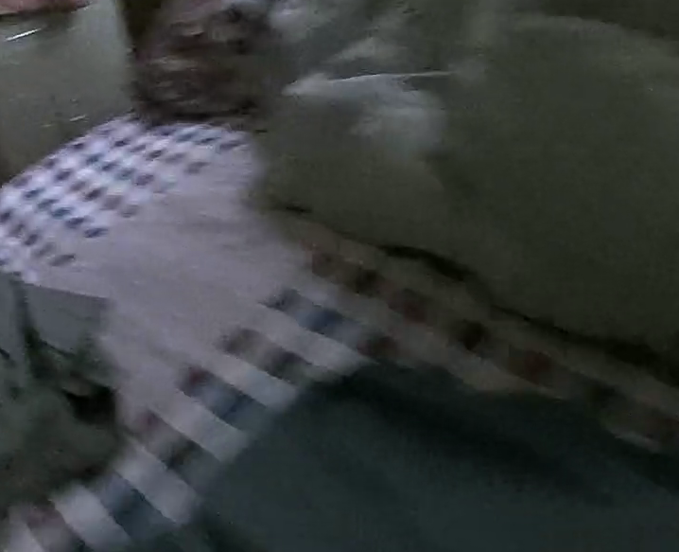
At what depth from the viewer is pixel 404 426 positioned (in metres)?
0.319

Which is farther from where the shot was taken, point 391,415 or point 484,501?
point 391,415

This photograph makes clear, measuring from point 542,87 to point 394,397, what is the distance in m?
0.206

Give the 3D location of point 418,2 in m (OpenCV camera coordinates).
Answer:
(0.068, -0.269, 0.515)

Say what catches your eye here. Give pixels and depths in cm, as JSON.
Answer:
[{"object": "bedsheet", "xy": [214, 221], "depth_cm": 56.8}]

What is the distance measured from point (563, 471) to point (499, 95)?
22.9 cm

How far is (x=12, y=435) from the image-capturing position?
339 mm

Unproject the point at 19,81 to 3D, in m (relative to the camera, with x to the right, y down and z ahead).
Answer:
(-0.641, -0.429, 1.007)

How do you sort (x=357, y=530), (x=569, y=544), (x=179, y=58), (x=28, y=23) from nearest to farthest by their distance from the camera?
(x=569, y=544), (x=357, y=530), (x=179, y=58), (x=28, y=23)

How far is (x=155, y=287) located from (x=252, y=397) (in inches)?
6.81

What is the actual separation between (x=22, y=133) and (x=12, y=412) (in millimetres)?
918

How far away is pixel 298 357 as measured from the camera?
408 mm

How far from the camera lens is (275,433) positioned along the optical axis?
32.8 cm

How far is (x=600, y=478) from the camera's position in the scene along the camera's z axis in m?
0.253

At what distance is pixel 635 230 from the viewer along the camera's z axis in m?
0.292

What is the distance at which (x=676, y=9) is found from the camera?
0.951ft

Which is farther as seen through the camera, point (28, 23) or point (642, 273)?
point (28, 23)

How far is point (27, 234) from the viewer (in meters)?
0.630
